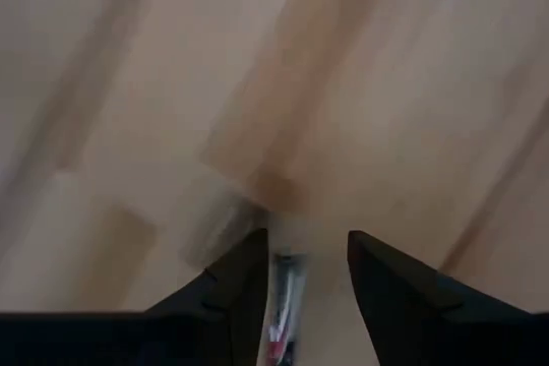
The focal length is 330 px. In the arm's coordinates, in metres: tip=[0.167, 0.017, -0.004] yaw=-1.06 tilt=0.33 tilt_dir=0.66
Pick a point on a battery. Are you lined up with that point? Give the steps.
Battery: pixel (283, 295)
Where the gripper would land: (306, 241)
Error right in the image ≈ -0.008 m
Error up in the image ≈ -0.018 m
Image right, in the arm's axes = (cos(yaw), sin(yaw)) = (cos(-1.06), sin(-1.06)) = (0.489, -0.872)
Image up, in the arm's axes = (-sin(yaw), cos(yaw)) = (0.872, 0.489)
Move = error right * image right + error up * image up = -0.008 * (0.489, -0.872) + (-0.018) * (0.872, 0.489) = (-0.020, -0.002) m
Goal = tip + move = (0.167, 0.017) + (-0.020, -0.002) = (0.147, 0.015) m
Length of the move = sqrt((-0.020)^2 + (-0.002)^2) = 0.02010 m
Lined up (within 0.02 m)? 0.02010 >= 0.02, so no
